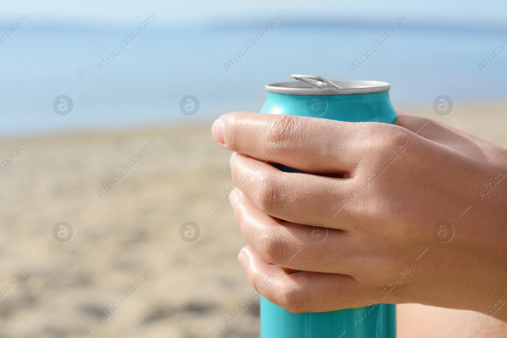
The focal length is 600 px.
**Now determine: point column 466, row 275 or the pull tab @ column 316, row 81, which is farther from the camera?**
the pull tab @ column 316, row 81

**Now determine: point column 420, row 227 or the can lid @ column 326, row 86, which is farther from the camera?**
the can lid @ column 326, row 86

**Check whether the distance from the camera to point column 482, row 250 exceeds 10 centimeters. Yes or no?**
yes

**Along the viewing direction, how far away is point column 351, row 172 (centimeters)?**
21.9 centimeters

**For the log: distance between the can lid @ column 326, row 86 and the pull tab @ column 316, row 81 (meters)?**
0.014 meters

